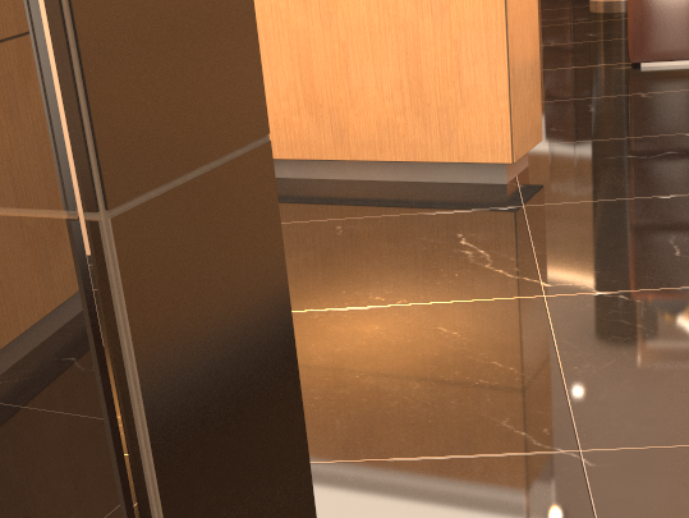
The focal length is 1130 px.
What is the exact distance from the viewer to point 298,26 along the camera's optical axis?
4.93 m

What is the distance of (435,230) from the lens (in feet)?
14.0

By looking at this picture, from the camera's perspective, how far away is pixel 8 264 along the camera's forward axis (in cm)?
119

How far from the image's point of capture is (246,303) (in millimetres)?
1637

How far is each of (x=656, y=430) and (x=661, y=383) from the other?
0.26 m

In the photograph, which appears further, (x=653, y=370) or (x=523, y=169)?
(x=523, y=169)

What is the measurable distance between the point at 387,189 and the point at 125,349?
3.55 meters

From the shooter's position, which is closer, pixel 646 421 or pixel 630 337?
pixel 646 421

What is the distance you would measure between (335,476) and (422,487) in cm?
21

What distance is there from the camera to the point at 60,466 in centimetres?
129

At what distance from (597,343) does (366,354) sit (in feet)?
2.12

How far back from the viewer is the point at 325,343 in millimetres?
3336

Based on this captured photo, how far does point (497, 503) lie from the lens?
240 centimetres

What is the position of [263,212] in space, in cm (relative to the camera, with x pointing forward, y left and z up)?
(167, 12, 7)

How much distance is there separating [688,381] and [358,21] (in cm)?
247

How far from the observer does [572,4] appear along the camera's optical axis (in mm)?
10246

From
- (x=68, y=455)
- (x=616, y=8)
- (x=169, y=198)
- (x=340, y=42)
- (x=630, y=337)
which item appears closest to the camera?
(x=68, y=455)

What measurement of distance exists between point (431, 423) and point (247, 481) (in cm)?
117

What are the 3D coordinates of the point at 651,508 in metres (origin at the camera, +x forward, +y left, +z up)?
(2.33, -0.63, -0.51)

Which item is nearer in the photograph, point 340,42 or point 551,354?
point 551,354

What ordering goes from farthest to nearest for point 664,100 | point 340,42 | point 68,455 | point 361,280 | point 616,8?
1. point 616,8
2. point 664,100
3. point 340,42
4. point 361,280
5. point 68,455

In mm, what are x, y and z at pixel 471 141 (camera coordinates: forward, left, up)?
(4747, -526, 488)

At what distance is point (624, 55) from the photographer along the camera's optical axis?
24.5 ft
